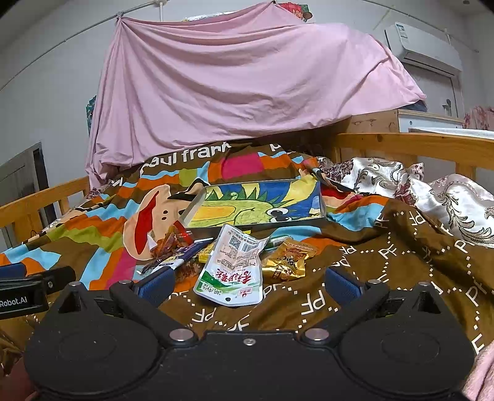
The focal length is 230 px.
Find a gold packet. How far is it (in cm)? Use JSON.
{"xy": [287, 262], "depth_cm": 32.8}
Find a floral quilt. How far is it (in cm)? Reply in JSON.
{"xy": [432, 194], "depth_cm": 29.5}
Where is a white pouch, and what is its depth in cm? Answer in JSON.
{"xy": [232, 268], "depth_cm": 34.4}
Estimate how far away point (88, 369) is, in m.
0.034
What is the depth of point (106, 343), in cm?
4.4
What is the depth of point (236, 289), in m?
0.308
